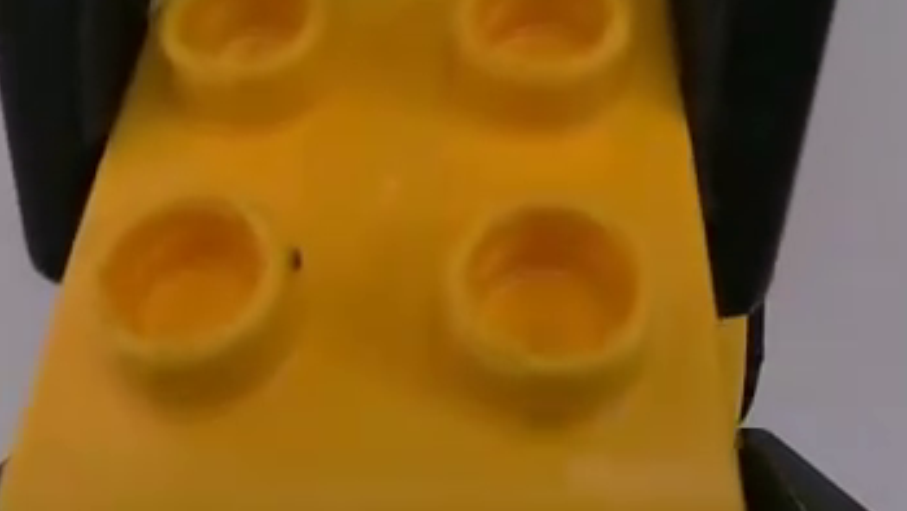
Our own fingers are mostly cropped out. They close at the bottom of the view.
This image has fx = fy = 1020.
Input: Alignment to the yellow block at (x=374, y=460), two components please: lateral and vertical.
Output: 1 millimeter left; 36 millimeters up
